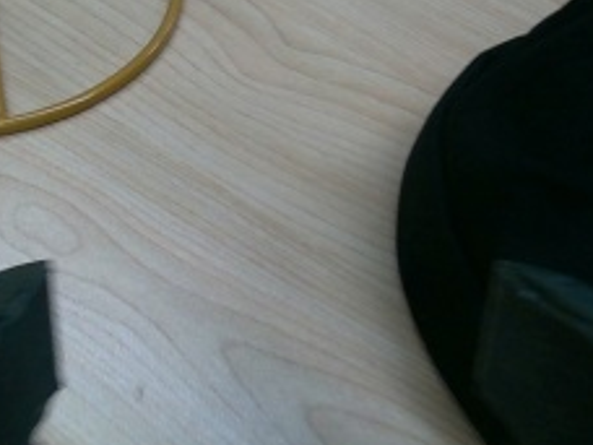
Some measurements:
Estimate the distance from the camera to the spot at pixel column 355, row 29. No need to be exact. Approximately 24 centimetres
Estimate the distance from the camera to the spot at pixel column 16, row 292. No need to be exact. Approximately 8 centimetres
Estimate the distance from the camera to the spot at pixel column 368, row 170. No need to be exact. Approximately 20 centimetres
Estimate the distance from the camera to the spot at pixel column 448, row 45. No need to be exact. Approximately 24 centimetres
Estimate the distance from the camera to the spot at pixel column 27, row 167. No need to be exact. Approximately 18 centimetres
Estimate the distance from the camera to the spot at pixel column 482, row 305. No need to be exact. Approximately 13 centimetres
